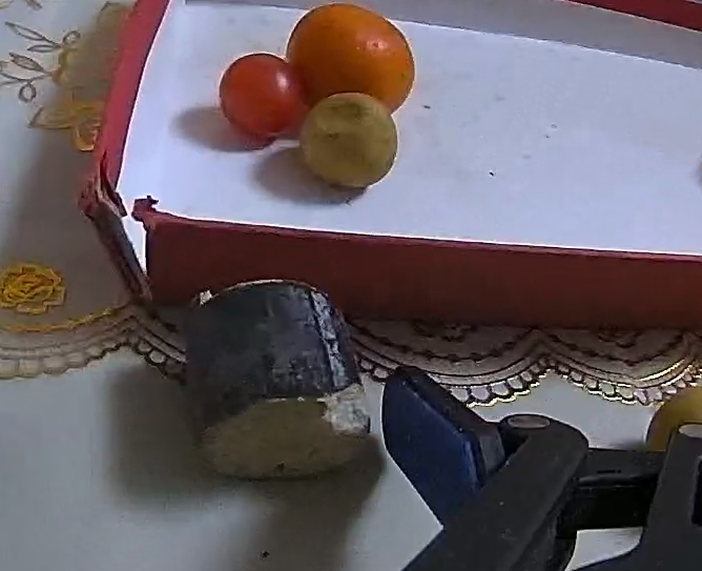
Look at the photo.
[request] Looking at this photo, what's the depth of pixel x=538, y=199? Roughly is fine.
[reply] Roughly 26 cm
[request] Estimate how far pixel x=288, y=352 lies from the red tomato at x=262, y=94 in the physical scene. Roughly is fine.
[reply] Roughly 12 cm
[request] In terms of distance to the camera, which is greater: pixel x=274, y=167 or the red shallow box at x=507, y=273?
[reply] Pixel x=274, y=167
[request] Of pixel x=288, y=352 and pixel x=679, y=206, which lies nearer to the camera?
[reply] Pixel x=288, y=352
[request] Determine whether the yellow-brown fruit at x=351, y=141 is located at a distance greater than 15 cm from the camera. True or false?
[reply] True
